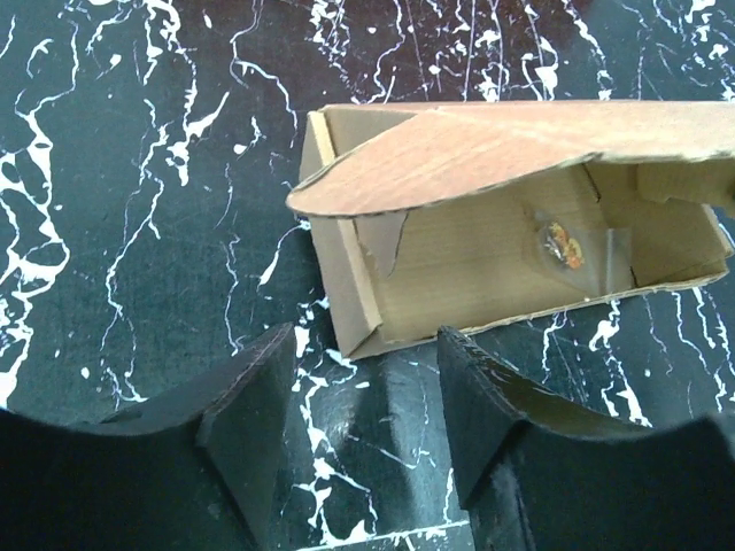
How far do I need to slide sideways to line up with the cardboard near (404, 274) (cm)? right: 2.0 centimetres
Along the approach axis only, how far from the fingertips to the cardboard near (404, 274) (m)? 0.070 metres
